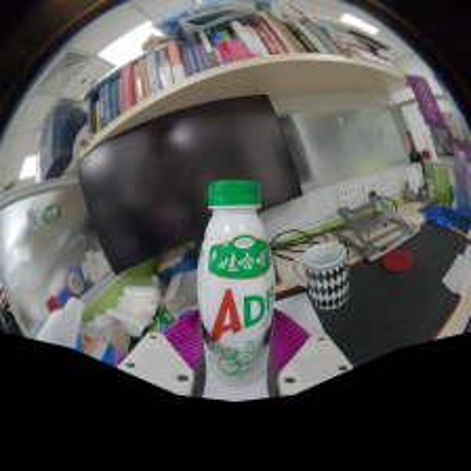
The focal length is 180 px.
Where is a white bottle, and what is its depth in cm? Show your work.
Location: (236, 295)
Edges: (198, 278), (274, 278)
Apparent size = 274 - 198 = 76 px
Real size ~ 4.5 cm
Depth = focal length * real size / apparent size = 180 * 4.5 / 76 = 10.7 cm
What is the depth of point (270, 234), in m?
0.58
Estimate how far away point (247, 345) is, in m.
0.10
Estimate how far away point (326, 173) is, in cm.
54.0
